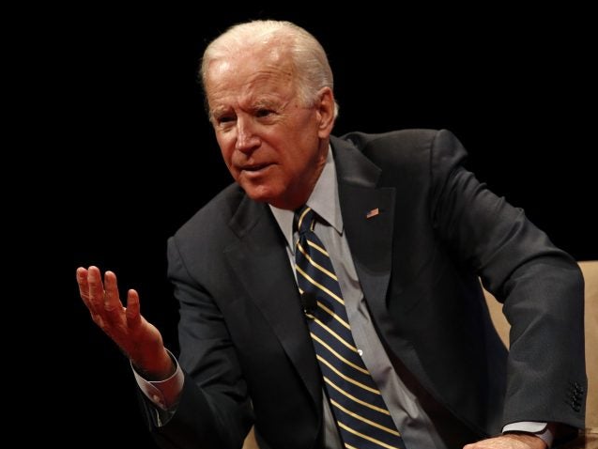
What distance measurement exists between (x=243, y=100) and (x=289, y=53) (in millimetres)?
196

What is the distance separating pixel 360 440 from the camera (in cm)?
459

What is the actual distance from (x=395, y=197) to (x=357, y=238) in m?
0.14

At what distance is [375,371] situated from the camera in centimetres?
467

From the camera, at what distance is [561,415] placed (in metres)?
4.06

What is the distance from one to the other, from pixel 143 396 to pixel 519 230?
36.8 inches

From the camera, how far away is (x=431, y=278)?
4.73 m

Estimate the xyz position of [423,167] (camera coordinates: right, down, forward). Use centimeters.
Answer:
(30, -14, 485)

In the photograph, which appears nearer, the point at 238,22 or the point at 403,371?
the point at 403,371

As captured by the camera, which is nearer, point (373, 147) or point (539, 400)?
point (539, 400)

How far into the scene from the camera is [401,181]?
4873mm

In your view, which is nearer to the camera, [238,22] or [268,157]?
[268,157]

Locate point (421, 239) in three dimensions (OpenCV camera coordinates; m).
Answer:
(0.29, 0.04, 4.77)

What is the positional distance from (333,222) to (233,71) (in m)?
0.48

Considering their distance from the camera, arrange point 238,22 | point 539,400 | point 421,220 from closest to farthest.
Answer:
point 539,400, point 421,220, point 238,22

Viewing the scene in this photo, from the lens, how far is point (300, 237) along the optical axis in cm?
487

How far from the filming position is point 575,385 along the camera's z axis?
4.17m

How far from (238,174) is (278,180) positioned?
0.10 meters

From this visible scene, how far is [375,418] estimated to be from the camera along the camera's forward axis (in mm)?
4620

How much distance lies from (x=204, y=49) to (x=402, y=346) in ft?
6.90

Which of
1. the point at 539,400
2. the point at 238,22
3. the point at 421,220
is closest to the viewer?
the point at 539,400

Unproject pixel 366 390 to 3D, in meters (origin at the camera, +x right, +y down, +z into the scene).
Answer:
(0.16, 0.38, 4.65)

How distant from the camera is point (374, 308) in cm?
466
